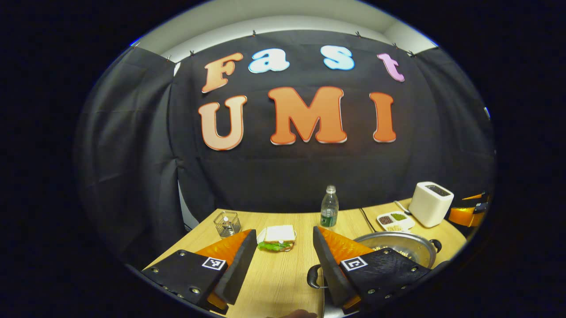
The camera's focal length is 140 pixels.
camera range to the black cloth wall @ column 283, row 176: 678mm
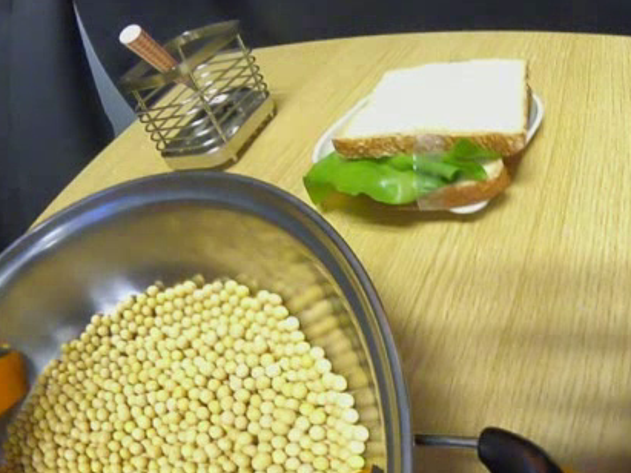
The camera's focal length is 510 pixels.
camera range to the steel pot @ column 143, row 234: 256mm
